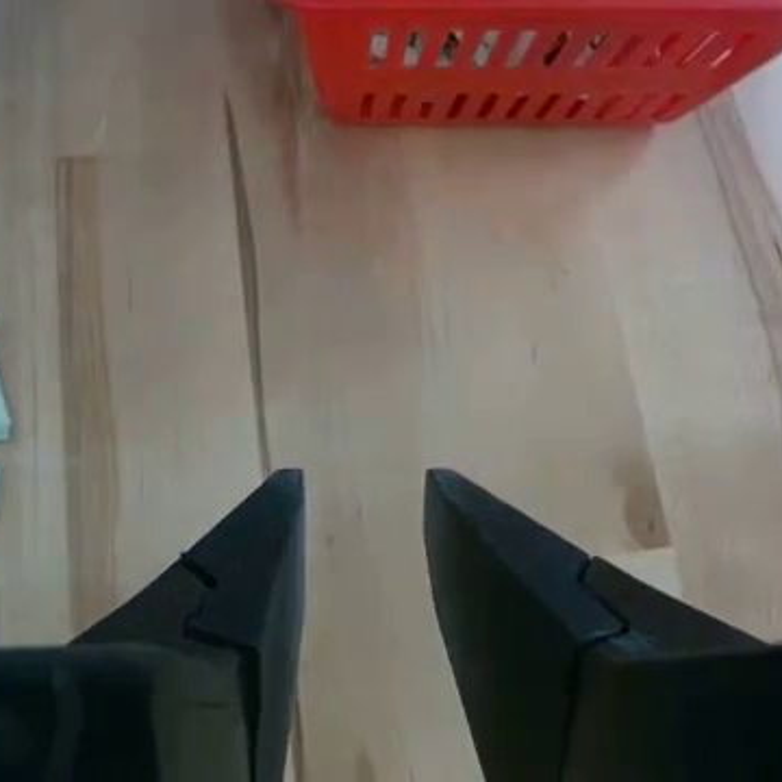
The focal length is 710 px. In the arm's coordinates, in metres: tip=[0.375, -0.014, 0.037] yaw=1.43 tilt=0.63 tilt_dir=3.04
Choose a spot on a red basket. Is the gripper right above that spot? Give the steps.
Red basket: pixel (420, 61)
Where the gripper would land: (367, 531)
Error right in the picture ≈ 0.011 m
Error up in the picture ≈ 0.090 m
Picture right, in the arm's axes = (cos(yaw), sin(yaw)) = (cos(1.43), sin(1.43)) = (0.140, 0.990)
Picture up, in the arm's axes = (-sin(yaw), cos(yaw)) = (-0.990, 0.140)
Move = error right × picture right + error up × picture up = 0.011 × (0.140, 0.990) + 0.090 × (-0.990, 0.140) = (-0.088, 0.023) m
Target = tip + move = (0.375, -0.014) + (-0.088, 0.023) = (0.287, 0.009) m
Length of the move = √((-0.088)² + 0.023²) = 0.091 m
Lined up (within 0.02 m)? 0.091 ≥ 0.02, so no
